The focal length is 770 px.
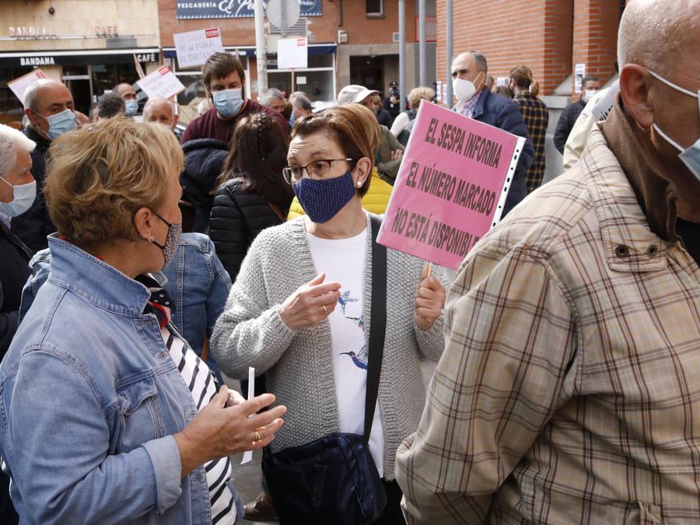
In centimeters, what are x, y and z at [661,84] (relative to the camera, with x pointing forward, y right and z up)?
(159, 63, 36)

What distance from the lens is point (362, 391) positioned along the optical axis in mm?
2679

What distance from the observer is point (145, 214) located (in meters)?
2.04

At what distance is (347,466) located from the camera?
2.53m

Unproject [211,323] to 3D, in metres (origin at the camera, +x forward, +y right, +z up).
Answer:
(3.27, -0.59, -0.26)

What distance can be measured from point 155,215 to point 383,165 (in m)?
5.53

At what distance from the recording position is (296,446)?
263 centimetres

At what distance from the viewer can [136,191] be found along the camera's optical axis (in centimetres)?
199

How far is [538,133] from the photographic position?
862 cm

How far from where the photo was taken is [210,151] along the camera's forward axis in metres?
4.88

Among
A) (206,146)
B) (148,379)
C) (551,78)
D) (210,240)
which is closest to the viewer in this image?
(148,379)

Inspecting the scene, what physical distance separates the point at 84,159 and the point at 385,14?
105 feet

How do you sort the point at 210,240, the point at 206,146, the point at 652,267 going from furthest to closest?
the point at 206,146 → the point at 210,240 → the point at 652,267

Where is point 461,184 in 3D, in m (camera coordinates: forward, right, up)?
(2.70, 0.39, 0.27)

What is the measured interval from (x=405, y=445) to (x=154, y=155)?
101 centimetres

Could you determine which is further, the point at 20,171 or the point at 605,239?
the point at 20,171

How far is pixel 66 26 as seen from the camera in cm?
2913

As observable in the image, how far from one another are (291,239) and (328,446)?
0.76m

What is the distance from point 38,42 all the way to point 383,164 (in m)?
25.7

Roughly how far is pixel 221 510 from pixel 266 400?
1.26ft

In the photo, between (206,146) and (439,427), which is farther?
(206,146)

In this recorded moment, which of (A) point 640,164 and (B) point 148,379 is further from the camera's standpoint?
(B) point 148,379

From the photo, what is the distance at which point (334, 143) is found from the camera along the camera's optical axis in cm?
291
